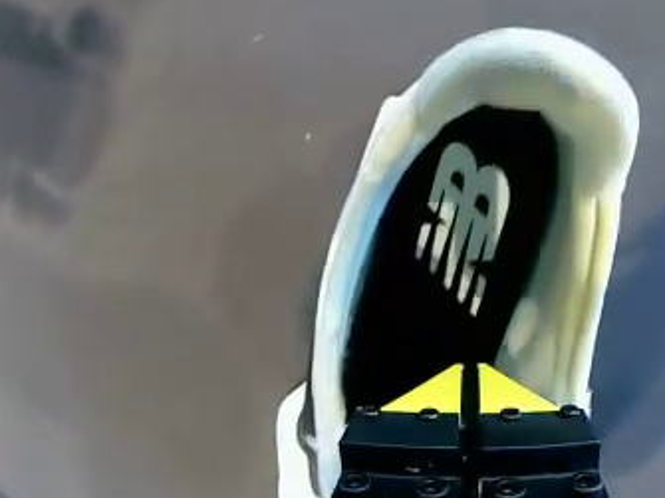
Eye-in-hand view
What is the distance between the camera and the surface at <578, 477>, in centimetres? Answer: 6
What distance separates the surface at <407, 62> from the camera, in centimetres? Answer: 18
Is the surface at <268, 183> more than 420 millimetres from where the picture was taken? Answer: No.
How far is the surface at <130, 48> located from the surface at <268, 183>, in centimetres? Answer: 12
